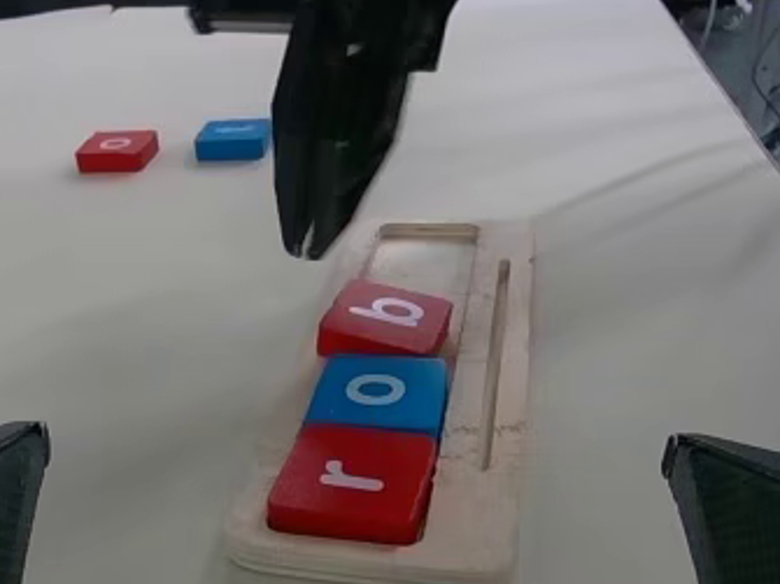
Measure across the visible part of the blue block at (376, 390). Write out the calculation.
Physical span ≈ 3.2 cm
Endpoints: (316, 384), (446, 398)
Span in pixels = sqrt((446 - 316)^2 + (398 - 384)^2) = 131 px
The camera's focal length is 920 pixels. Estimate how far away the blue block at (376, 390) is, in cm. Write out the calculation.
Distance from the camera = focal length * physical span / span in pixels = 920 * 3.2 / 131 = 22.5 cm
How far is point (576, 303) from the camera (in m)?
0.280
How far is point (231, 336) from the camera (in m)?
0.276
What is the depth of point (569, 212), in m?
0.338
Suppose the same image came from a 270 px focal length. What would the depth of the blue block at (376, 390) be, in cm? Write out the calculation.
Distance from the camera = focal length * physical span / span in pixels = 270 * 3.2 / 131 = 6.6 cm
